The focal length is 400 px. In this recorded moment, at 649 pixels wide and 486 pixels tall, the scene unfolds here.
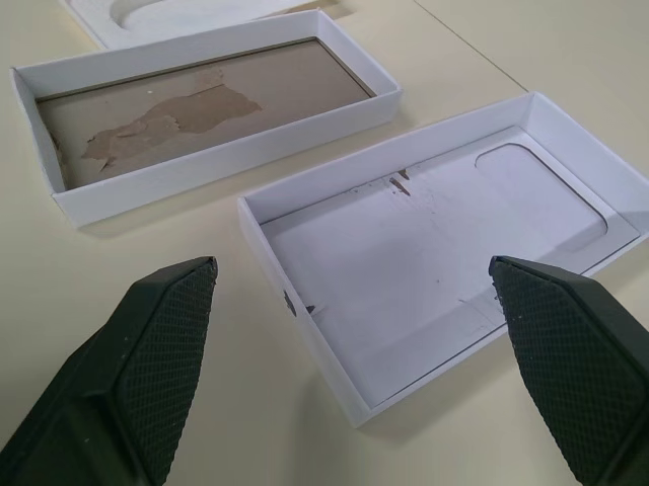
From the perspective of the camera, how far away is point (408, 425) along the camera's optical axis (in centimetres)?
13.9

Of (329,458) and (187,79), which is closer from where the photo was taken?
(329,458)

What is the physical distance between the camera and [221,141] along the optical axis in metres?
0.210

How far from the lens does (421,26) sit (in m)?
0.290

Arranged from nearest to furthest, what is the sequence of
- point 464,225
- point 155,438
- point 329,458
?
point 155,438, point 329,458, point 464,225

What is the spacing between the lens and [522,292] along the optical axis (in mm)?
88

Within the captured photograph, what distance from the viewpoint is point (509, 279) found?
3.73 inches

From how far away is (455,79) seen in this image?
258 mm

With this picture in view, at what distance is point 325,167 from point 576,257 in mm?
126

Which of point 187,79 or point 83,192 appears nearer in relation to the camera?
point 83,192

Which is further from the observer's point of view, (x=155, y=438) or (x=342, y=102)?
(x=342, y=102)

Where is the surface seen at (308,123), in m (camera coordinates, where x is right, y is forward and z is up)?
(-0.005, 0.202, 0.061)

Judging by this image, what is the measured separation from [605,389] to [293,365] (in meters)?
0.104

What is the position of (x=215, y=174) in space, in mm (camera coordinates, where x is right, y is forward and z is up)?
(-50, 193, 33)

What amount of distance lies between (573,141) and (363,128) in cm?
11.4

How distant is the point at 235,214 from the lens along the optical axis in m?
0.186

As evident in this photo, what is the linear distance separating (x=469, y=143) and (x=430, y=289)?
100mm

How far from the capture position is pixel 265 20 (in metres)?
0.249

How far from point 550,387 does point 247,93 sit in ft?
0.698

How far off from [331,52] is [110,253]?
18.8cm

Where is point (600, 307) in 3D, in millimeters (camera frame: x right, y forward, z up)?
(49, 69, -11)

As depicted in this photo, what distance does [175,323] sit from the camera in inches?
2.94

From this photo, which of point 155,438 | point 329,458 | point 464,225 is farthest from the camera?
point 464,225
